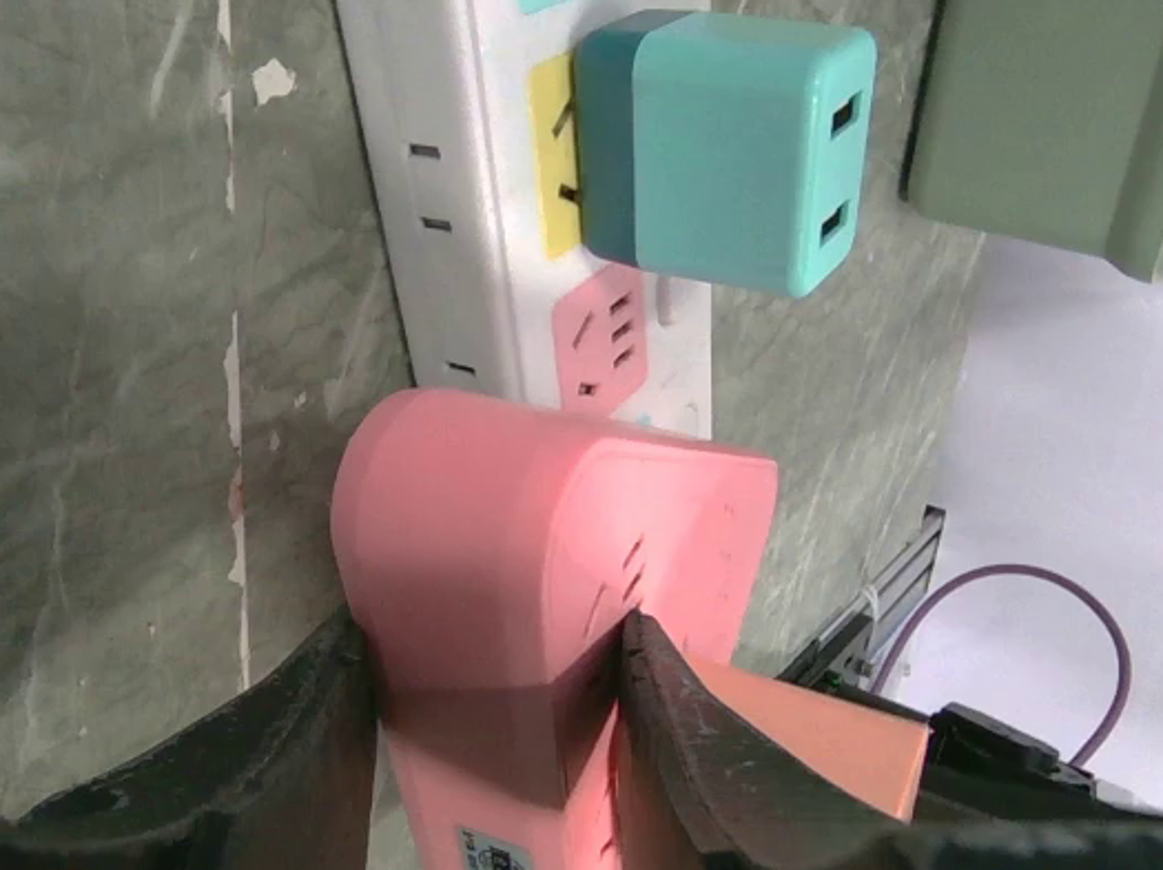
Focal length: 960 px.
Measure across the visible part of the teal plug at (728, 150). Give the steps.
Actual size ≈ 4.9 cm
Opposite edges: (579, 135), (861, 165)
Size in the image = √((861 - 579)² + (165 - 135)²) = 284 px
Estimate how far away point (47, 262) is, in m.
0.132
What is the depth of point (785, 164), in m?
0.150
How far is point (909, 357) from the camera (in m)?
0.529
